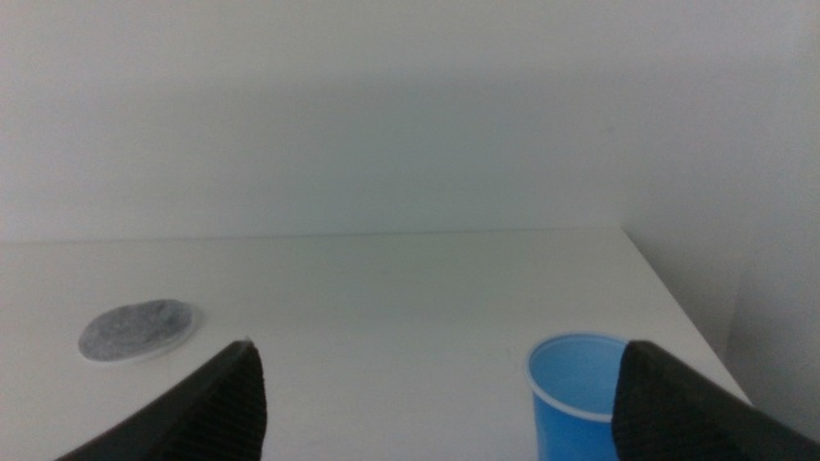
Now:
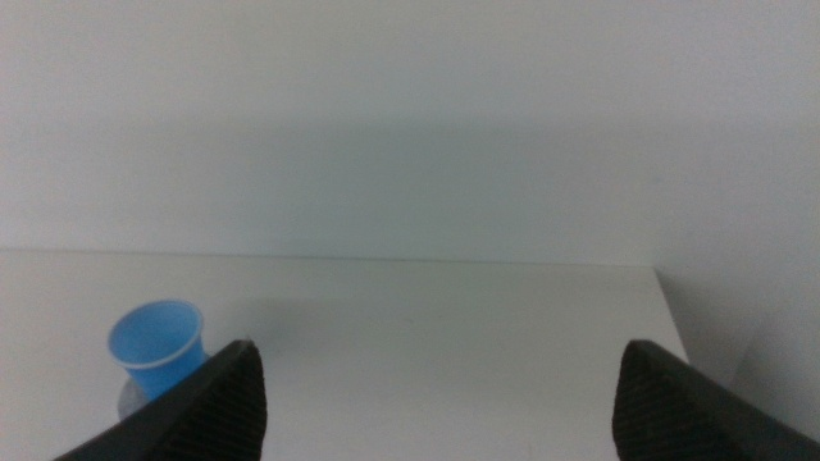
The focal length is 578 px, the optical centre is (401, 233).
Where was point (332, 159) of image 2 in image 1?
[305, 122]
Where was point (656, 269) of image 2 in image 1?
[625, 229]
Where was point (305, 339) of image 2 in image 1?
[278, 288]
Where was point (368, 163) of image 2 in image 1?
[339, 124]
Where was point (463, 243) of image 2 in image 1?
[434, 209]
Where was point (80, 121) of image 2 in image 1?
[69, 95]
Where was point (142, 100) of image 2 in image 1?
[129, 71]
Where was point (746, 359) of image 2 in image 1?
[731, 326]
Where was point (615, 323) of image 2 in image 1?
[587, 263]
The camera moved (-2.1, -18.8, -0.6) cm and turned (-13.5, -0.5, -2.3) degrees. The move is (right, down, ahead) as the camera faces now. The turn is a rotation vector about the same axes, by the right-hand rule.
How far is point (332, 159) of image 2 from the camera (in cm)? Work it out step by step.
In image 1: (305, 122)
Lens distortion: small
With the camera's turn undone = (305, 122) rotated by (13.5, 0.5, 2.3) degrees = (311, -33)
Parallax in y = -33 - 159 = -192 px
Pixels from centre = -33 - 233 = -266 px
Depth = (focal length * move down - pixels from centre * move ahead) / parallax = (578 * (-18.8) - (-266) * (-0.6)) / (-192) = (-10866.4 - 159.6) / (-192) = -11026 / (-192) = 57.4 cm
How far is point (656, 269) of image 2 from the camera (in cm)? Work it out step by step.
In image 1: (625, 229)
Lens distortion: small
With the camera's turn undone = (625, 229) rotated by (13.5, 0.5, 2.3) degrees = (640, 99)
Parallax in y = 99 - 269 = -170 px
Pixels from centre = 99 - 233 = -134 px
Depth = (focal length * move down - pixels from centre * move ahead) / parallax = (578 * (-18.8) - (-134) * (-0.6)) / (-170) = (-10866.4 - 80.4) / (-170) = -10946.8 / (-170) = 64.4 cm
